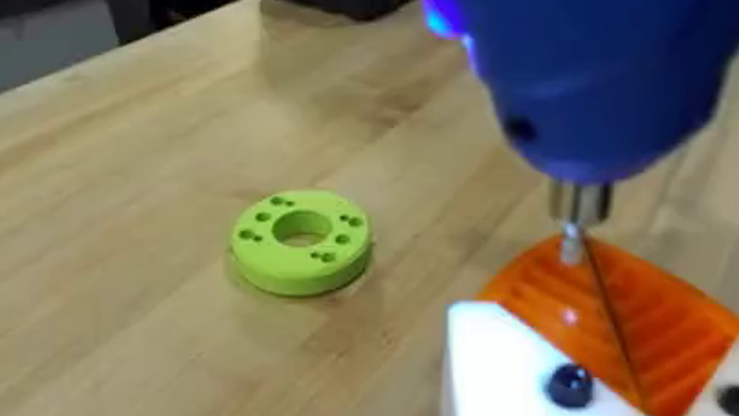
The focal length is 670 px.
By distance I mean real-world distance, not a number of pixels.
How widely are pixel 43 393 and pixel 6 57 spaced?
4.518ft

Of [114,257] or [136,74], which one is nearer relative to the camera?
[114,257]

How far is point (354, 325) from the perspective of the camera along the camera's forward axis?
39.2 centimetres

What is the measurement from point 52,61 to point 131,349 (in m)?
1.395

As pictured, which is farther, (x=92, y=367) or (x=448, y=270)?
(x=448, y=270)

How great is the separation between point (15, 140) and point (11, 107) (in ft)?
0.203

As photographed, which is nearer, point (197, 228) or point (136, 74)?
point (197, 228)

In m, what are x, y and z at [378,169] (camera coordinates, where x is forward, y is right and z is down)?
(0.528, 0.008, -0.030)

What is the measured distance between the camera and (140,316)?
40.1 centimetres

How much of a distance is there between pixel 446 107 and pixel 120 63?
0.326 meters

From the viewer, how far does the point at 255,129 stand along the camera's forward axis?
22.73 inches

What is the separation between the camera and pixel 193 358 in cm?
37.4

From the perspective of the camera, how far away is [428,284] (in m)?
0.421

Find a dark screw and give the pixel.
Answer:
[571, 387]

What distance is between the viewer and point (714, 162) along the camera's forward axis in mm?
542

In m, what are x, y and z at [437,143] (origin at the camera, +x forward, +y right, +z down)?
(0.559, 0.058, -0.054)

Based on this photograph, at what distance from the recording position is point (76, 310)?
404mm

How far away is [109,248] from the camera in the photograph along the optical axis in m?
0.451
